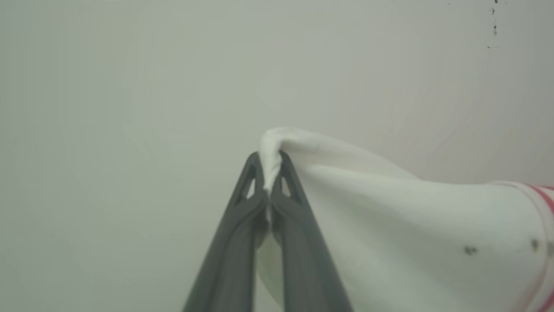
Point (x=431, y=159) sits 41.8 cm from the camera.
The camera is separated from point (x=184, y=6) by 38.0 cm.
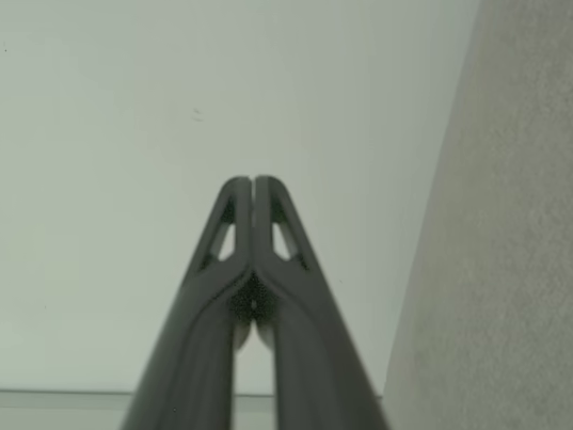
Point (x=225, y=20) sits 55.4 cm from the camera.
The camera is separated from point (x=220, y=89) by 61.0 cm.
